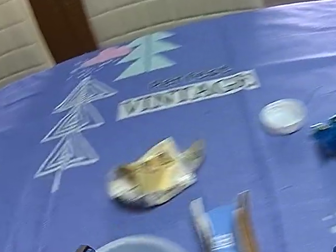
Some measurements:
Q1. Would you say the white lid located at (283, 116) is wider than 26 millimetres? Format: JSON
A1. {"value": true}

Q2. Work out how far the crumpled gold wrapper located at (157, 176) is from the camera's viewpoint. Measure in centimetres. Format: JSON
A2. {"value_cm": 26.9}

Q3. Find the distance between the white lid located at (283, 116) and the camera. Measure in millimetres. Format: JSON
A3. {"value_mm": 302}

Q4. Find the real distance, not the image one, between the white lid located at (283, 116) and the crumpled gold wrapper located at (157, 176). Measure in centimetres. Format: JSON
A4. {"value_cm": 13.3}

